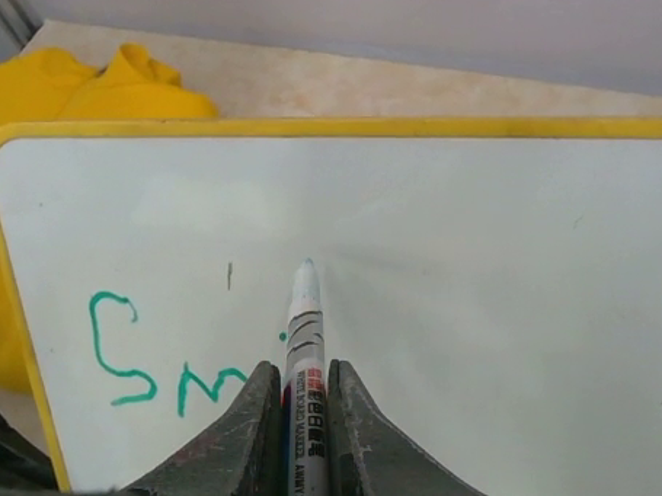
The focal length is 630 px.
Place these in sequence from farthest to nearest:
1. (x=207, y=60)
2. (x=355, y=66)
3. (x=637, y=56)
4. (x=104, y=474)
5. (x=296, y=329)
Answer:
(x=207, y=60) > (x=355, y=66) > (x=637, y=56) > (x=104, y=474) > (x=296, y=329)

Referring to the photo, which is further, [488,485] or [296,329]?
[488,485]

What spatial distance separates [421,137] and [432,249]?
3.7 centimetres

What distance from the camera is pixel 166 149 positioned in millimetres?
223

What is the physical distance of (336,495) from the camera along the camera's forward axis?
10.0 centimetres

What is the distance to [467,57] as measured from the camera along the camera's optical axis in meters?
0.56

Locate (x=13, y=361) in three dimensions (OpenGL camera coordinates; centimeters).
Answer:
(-22.4, -8.0, -43.7)

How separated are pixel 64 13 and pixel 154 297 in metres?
0.58

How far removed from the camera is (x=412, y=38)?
56.0 centimetres

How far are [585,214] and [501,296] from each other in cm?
3.7

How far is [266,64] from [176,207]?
0.41 meters

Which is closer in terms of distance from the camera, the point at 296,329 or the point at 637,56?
the point at 296,329

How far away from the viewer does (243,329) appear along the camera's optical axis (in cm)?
24.0

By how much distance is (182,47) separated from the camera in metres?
0.65

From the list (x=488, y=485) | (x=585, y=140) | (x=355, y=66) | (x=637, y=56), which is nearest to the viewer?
(x=585, y=140)

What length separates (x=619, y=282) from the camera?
0.641 ft

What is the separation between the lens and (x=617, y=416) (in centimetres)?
21.0

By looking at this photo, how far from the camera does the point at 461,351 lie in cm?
21.7

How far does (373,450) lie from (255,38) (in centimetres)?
59.4

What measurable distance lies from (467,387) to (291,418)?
117mm

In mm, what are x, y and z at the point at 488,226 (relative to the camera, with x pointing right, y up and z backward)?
(50, 7, -201)

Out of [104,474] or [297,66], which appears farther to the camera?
[297,66]

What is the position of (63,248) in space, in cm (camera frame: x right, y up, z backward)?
(-10.6, 0.0, -24.9)
